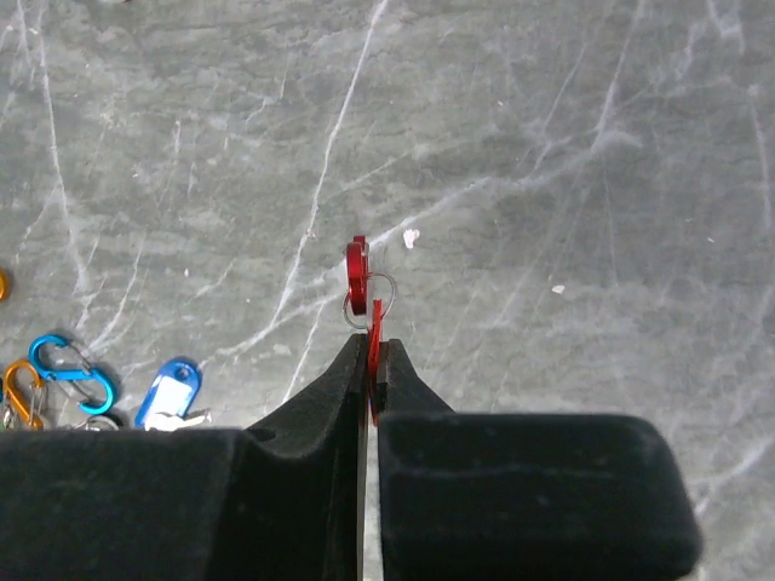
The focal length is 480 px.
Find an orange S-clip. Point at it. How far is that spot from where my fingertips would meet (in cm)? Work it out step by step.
Where the fingertips would meet: at (386, 341), depth ≈ 14.9 cm
Orange S-clip: at (15, 398), depth ≈ 24.9 cm
Ahead = object depth - fingertip depth = 24.9 - 14.9 = 10.0 cm
Right of the fingertips ≈ -19.9 cm
Down from the fingertips ≈ 4.2 cm
Total distance = √(ahead² + right² + down²) = √(10.0² + (-19.9)² + 4.2²) = 22.7 cm
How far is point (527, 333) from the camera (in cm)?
23.7
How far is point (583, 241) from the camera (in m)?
0.230
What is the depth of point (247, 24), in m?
0.227
